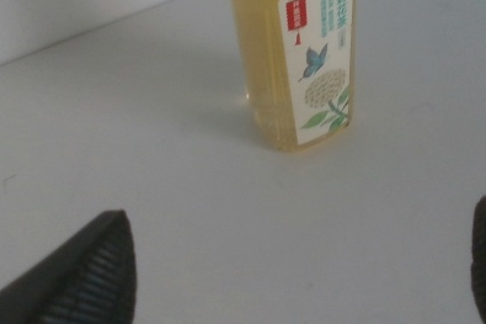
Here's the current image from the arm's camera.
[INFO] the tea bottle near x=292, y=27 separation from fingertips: 18 cm
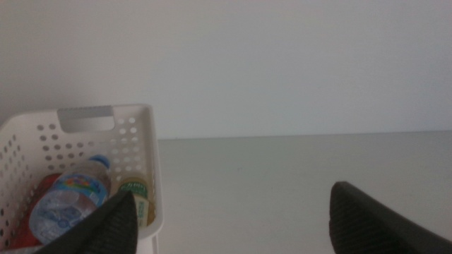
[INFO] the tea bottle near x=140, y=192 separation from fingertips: 36 cm
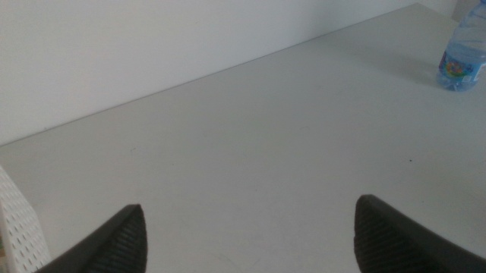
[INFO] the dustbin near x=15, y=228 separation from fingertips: 34 cm
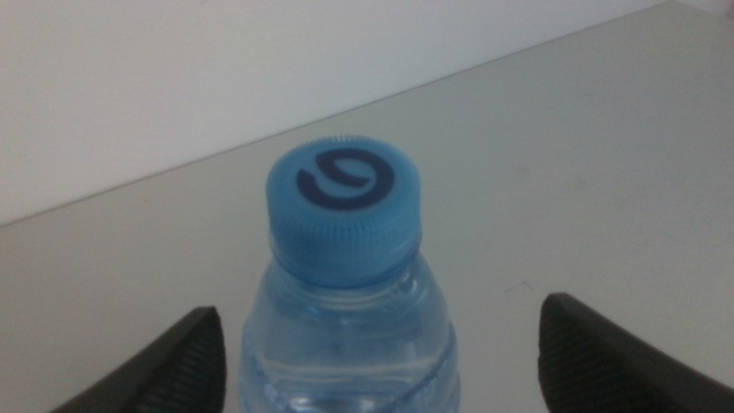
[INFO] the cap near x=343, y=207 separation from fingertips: 23 cm
